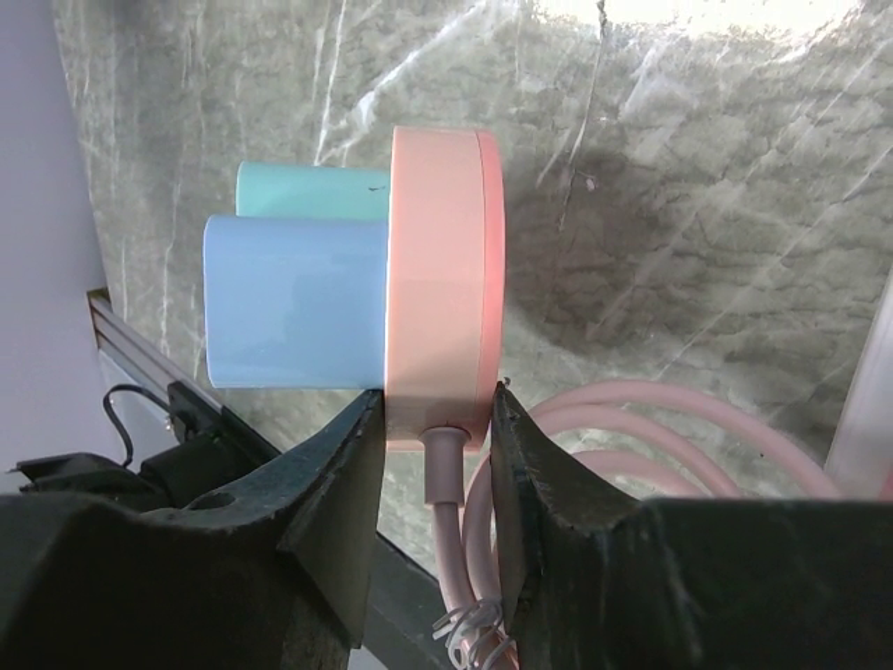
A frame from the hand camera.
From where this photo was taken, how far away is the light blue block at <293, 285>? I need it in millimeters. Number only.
126
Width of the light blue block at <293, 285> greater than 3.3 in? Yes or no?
no
